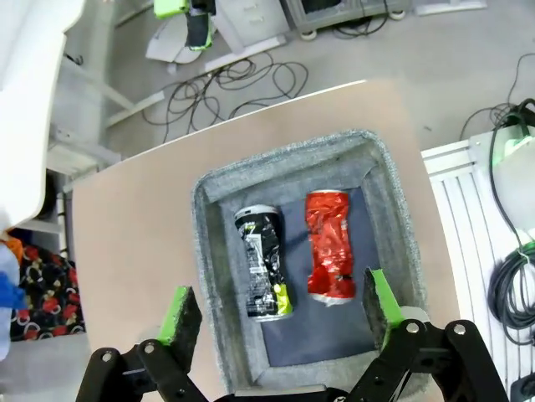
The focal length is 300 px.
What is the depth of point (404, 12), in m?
1.27
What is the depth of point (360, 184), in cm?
35.9
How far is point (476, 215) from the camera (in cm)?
43.7
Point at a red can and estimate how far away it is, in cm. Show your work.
Pixel: (330, 244)
Edge pixels: (328, 191), (331, 299)
Apparent span = sqrt((331 - 328)^2 + (299 - 191)^2) = 108 px
True span: about 11.9 cm
Depth = focal length * true span / apparent span = 300 * 11.9 / 108 = 33.1 cm
